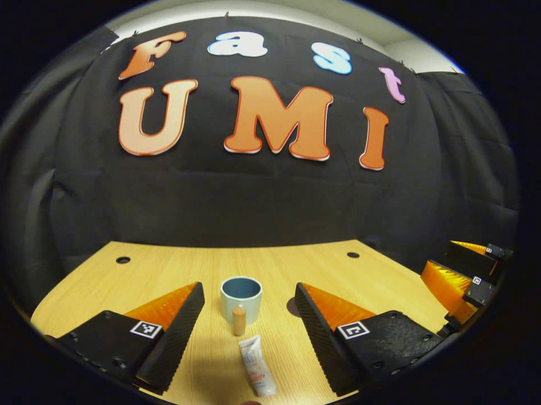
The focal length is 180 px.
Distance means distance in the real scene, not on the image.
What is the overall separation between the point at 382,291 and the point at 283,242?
0.427 metres

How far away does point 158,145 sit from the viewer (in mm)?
501

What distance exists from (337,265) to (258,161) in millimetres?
493

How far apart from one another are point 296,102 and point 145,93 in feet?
1.921

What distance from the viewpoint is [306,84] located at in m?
0.572

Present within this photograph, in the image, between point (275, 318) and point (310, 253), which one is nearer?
point (275, 318)

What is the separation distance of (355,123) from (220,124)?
0.552 m

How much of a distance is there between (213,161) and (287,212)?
0.339 metres

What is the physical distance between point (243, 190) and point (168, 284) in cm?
42.1

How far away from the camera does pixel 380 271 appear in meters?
0.505

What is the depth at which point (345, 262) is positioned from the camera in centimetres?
57.3

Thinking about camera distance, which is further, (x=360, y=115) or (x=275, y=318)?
(x=360, y=115)

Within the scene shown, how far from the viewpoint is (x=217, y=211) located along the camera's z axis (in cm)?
61.9

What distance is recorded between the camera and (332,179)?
0.669 m

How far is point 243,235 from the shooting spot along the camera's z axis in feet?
2.146

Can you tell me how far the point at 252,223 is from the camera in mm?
651

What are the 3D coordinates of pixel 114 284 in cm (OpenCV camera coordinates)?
(-40.4, 25.2, 29.3)

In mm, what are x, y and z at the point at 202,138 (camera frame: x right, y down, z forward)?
(-231, -258, 556)

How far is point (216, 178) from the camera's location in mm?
597

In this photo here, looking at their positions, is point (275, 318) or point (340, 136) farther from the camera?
point (340, 136)

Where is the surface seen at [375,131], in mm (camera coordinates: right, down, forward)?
(490, -363, 667)
